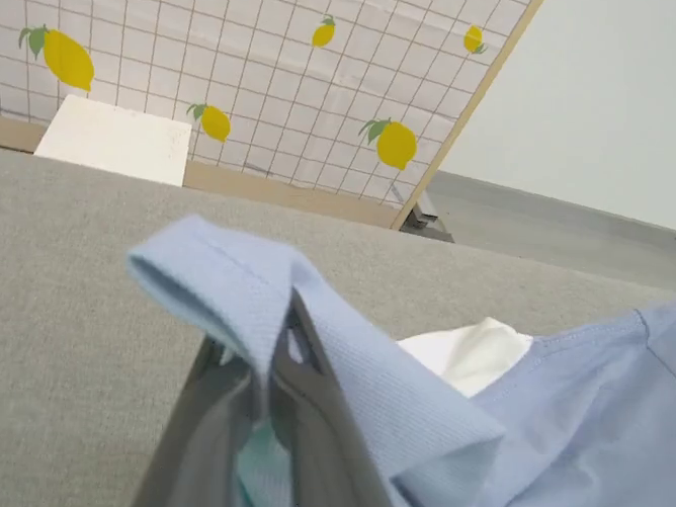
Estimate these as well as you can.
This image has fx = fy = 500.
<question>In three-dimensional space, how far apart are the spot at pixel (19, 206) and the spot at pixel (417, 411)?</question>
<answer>The distance is about 314 mm.</answer>
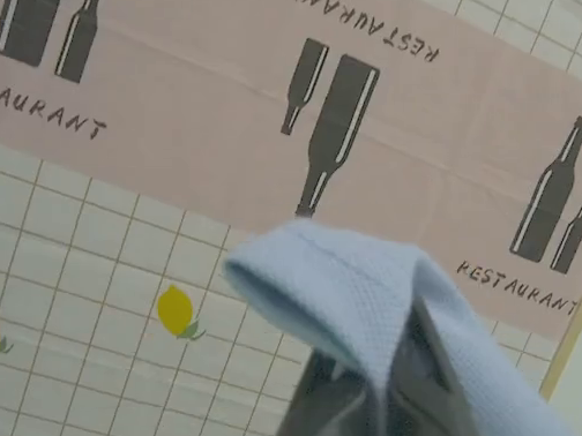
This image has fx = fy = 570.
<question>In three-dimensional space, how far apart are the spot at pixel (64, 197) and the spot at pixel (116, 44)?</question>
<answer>The distance is about 164 mm.</answer>
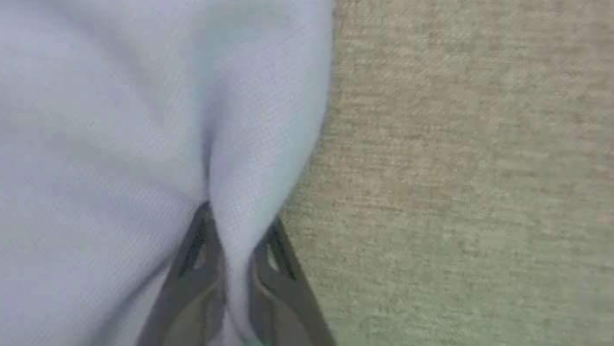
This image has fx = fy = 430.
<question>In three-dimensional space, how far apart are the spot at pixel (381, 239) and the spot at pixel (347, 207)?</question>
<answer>The distance is about 9 mm.</answer>
